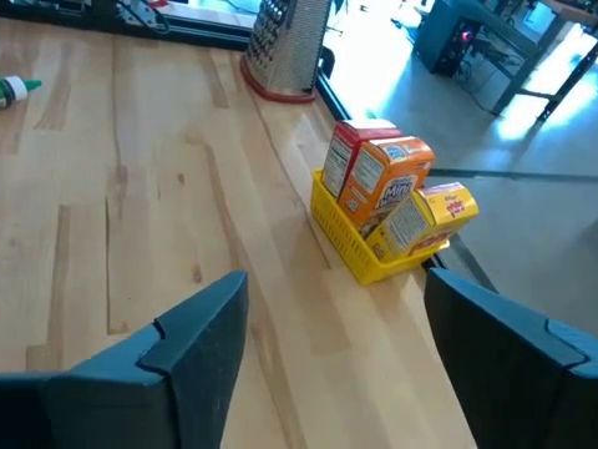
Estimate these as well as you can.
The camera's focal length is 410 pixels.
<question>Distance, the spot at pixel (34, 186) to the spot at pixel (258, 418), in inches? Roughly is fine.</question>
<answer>13</answer>
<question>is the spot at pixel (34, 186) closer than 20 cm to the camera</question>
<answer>No.</answer>
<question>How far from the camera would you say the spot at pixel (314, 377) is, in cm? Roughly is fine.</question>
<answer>37</answer>
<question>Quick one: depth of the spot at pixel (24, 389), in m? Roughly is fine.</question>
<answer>0.04</answer>
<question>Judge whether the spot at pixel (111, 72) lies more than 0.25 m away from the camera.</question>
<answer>Yes.</answer>
